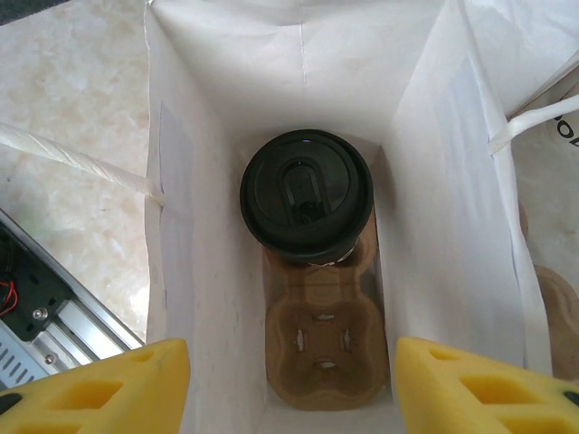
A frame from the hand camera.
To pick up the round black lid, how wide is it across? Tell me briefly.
Something like 85 mm.

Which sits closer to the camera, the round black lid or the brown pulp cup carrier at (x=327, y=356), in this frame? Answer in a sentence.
Pretty sure it's the round black lid.

